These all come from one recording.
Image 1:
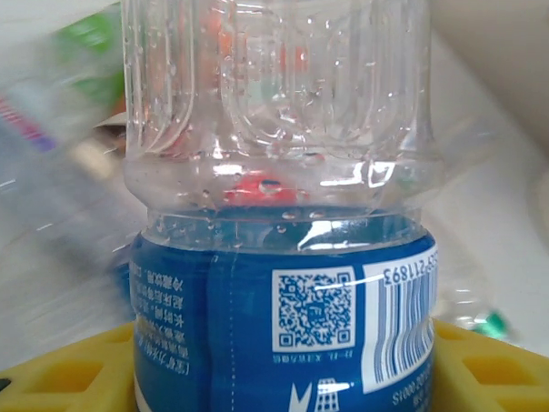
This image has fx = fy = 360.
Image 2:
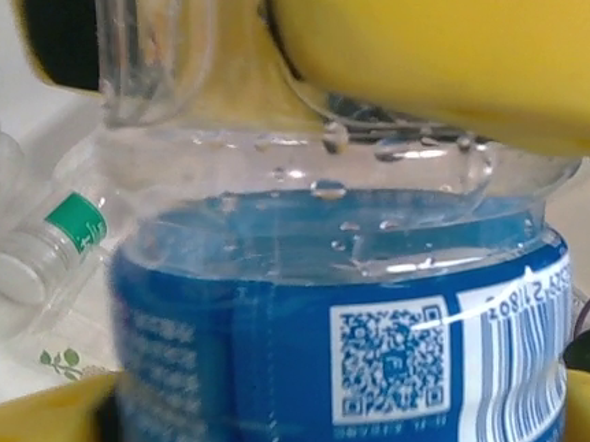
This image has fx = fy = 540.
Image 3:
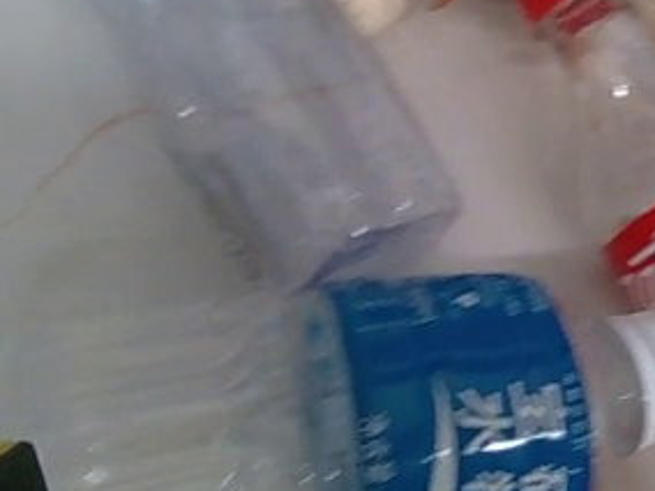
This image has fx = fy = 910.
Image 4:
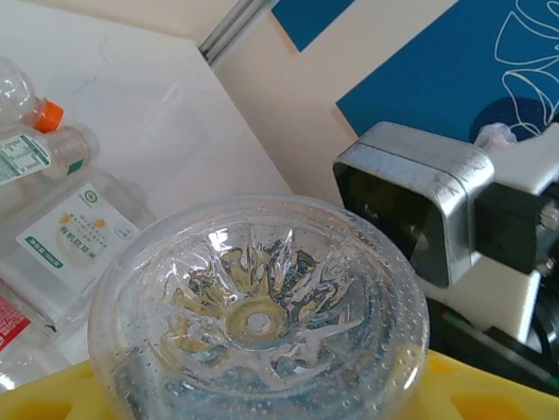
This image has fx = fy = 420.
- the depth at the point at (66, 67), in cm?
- 46.8 centimeters.
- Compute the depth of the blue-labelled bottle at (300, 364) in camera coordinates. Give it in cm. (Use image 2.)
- 5.9 centimeters.
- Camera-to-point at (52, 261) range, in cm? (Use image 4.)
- 27.7 centimeters.
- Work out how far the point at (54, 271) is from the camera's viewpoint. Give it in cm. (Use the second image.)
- 30.1 centimeters.
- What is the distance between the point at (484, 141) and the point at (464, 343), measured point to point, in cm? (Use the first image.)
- 54.6 centimeters.
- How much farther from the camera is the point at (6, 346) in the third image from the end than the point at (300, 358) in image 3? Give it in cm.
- 11.7 centimeters.
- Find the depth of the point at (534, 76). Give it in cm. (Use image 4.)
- 59.5 centimeters.
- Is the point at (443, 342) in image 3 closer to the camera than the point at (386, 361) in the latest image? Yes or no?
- No.
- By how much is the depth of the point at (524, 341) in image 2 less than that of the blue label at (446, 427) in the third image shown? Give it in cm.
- 10.4 centimeters.
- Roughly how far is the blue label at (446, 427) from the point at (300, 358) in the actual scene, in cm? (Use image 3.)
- 3.2 centimeters.
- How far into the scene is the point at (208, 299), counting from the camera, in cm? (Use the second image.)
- 6.0 centimeters.
